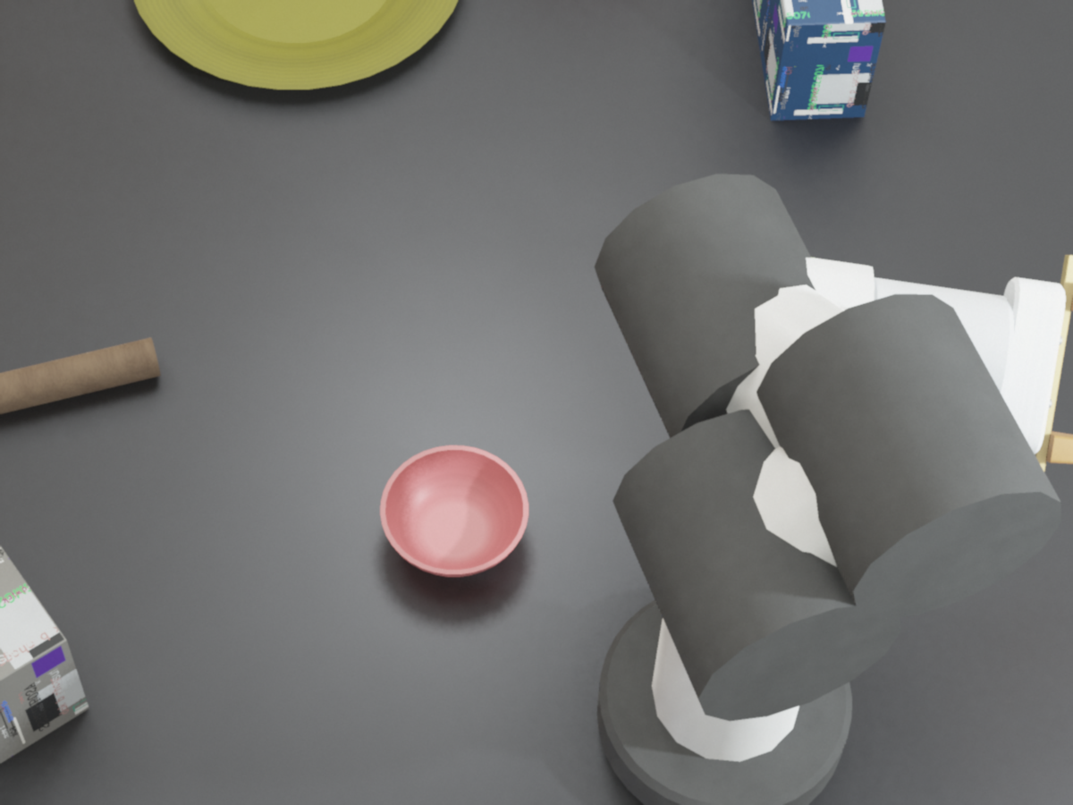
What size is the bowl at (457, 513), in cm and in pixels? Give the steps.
Actual size ≈ 8.5 cm
Endpoints: (405, 461), (503, 559)
Size in the image = √((503 − 405)² + (559 − 461)²) = 139 px
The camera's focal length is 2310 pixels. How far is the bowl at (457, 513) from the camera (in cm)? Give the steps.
Depth = focal length × actual size / size in the image = 2310 × 8.5 / 139 = 141.3 cm
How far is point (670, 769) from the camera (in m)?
1.288
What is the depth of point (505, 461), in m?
1.432
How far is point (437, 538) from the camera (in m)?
1.398
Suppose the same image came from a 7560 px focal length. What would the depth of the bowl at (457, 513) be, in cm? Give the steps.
Depth = focal length × actual size / size in the image = 7560 × 8.5 / 139 = 462.3 cm
